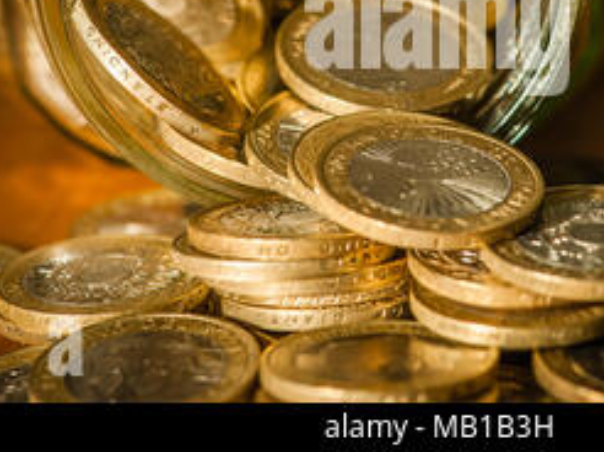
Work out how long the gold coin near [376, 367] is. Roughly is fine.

28 mm

